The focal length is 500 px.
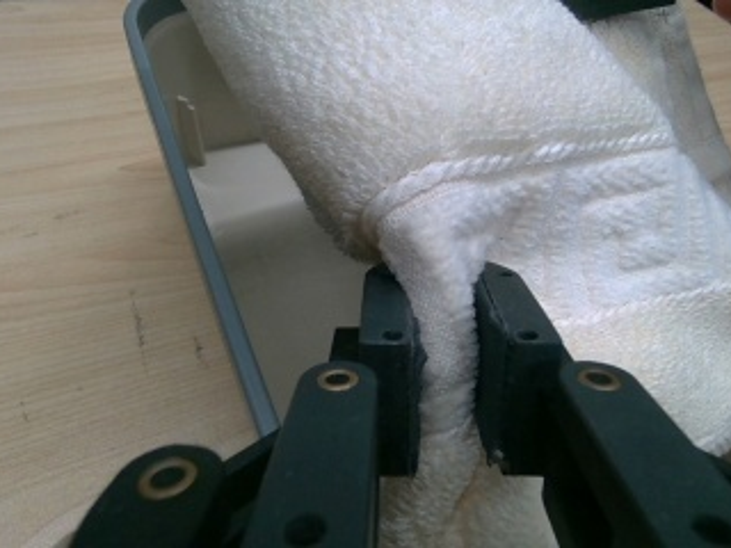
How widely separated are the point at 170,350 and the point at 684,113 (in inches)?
8.59

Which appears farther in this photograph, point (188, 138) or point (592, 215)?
point (188, 138)

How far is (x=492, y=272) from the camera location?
96 mm

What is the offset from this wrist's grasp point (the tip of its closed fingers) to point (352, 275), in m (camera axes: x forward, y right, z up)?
(0.130, -0.020, 0.007)

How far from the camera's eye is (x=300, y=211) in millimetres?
263

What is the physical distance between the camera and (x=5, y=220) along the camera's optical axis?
9.30 inches

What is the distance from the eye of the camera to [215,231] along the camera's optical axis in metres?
0.25

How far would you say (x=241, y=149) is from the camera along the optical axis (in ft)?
0.93

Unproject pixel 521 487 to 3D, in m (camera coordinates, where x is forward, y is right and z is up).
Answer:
(0.090, 0.029, -0.040)

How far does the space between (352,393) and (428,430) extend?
2.8 centimetres

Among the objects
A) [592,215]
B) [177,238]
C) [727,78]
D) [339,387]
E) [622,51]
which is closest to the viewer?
[339,387]

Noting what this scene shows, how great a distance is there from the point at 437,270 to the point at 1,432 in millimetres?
180

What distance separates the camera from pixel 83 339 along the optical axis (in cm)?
20.7

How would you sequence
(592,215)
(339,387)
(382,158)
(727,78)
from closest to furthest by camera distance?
(339,387), (382,158), (592,215), (727,78)

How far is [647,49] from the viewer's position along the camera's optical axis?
0.17 meters

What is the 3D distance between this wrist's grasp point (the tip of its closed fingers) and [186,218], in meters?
0.07

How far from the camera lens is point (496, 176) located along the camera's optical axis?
98mm

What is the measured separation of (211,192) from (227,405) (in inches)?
4.55

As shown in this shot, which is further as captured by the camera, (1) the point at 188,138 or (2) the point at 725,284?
(1) the point at 188,138

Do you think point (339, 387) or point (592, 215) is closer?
point (339, 387)

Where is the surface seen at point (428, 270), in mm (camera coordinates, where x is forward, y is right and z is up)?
(90, 12, 1)

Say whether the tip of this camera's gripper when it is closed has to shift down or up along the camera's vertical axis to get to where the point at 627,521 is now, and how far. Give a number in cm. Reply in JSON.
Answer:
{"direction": "down", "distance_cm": 1.8}

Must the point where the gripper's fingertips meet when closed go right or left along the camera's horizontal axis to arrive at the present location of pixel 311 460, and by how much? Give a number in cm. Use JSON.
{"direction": "left", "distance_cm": 2.0}

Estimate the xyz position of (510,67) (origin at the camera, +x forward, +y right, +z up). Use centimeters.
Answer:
(10.4, 3.1, 4.4)

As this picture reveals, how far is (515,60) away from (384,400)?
0.08 meters

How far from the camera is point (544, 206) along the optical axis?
0.11 metres

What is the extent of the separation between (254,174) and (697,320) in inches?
8.72
